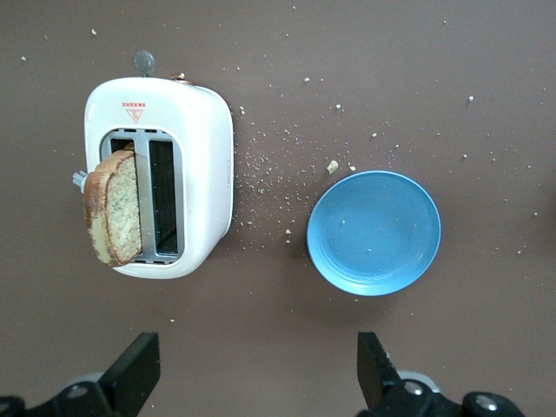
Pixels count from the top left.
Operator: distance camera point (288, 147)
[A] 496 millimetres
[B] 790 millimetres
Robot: A
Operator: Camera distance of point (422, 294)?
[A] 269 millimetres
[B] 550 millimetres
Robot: B
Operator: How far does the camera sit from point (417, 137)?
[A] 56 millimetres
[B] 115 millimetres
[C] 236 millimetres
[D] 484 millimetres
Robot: D
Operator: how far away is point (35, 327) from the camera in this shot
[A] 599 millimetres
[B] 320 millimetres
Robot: A
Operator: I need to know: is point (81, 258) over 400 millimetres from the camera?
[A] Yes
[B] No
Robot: A
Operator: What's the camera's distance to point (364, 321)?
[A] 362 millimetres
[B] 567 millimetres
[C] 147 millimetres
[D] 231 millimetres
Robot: B
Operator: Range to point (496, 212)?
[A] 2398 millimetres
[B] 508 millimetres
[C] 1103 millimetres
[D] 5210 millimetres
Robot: B
